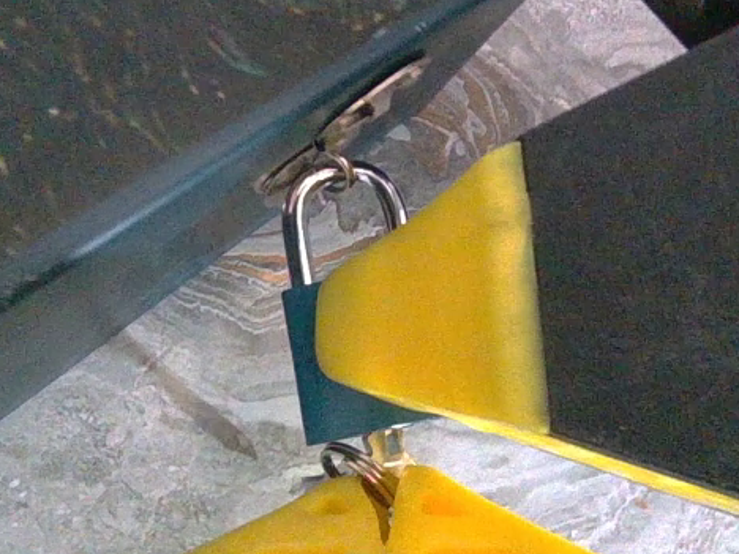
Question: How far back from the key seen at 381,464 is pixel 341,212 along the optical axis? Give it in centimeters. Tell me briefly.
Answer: Close to 6.3 centimetres.

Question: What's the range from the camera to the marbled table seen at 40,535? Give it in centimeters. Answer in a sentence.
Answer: The marbled table seen at 40,535 sits about 10.7 centimetres away.

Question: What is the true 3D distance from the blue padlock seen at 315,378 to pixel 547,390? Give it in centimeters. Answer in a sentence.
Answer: It comes to 4.2 centimetres.

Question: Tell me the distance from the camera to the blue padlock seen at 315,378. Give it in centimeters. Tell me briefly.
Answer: Close to 9.6 centimetres.

